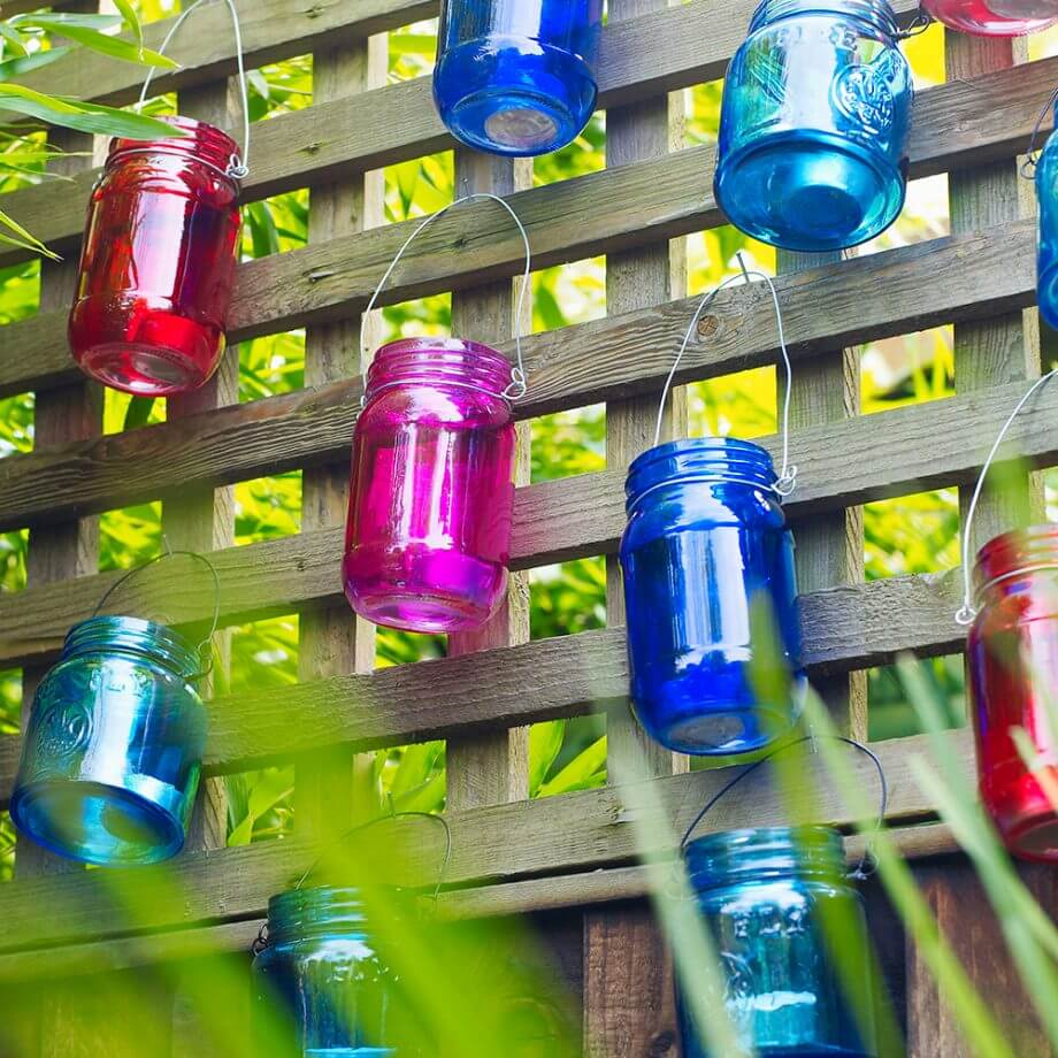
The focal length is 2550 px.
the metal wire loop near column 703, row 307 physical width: 5.9 centimeters.
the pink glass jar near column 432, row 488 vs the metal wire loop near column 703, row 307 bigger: The pink glass jar.
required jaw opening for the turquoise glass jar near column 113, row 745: 8.2 centimeters.
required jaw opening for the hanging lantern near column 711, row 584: 7.2 centimeters.
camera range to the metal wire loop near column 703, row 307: 119.3 centimeters.
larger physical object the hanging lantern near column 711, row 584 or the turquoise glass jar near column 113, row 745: The hanging lantern.
